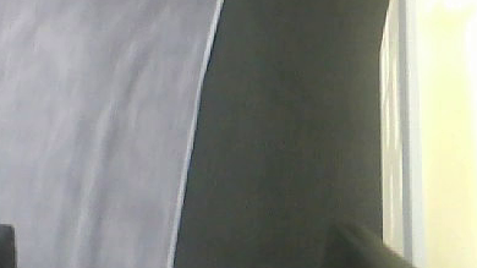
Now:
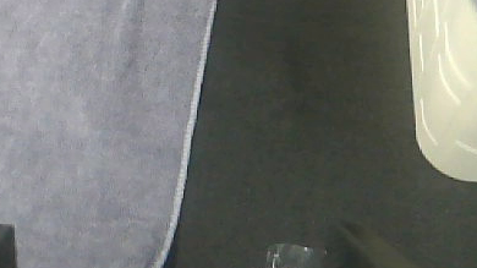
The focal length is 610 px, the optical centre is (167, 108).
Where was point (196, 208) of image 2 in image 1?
out of view
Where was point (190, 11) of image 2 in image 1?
[151, 234]
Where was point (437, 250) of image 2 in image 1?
out of view
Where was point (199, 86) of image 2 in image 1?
out of view
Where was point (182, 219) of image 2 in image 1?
out of view
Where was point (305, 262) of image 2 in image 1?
out of view
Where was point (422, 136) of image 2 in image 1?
out of view
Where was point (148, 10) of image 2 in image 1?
[107, 229]
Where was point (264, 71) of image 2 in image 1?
out of view
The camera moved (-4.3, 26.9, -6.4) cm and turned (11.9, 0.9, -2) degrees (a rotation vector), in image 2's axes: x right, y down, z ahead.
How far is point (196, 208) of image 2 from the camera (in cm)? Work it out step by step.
In image 1: out of view, so can't triangulate
Estimated depth ≈ 43.2 cm
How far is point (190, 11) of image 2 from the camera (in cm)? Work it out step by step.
In image 1: (151, 234)
Lens distortion: small
Without the rotation = (151, 234) rotated by (-11.9, -0.9, 2) degrees = (133, 373)
Parallax in y = 373 − 11 = 362 px
Pixels from centre = 373 − 108 = 265 px
Depth = (focal length × move down − pixels from centre × move ahead) ÷ parallax = (610 × 26.9 − 265 × (-6.4)) ÷ 362 = (16409 − (-1696)) ÷ 362 = 18105 ÷ 362 = 50.0 cm
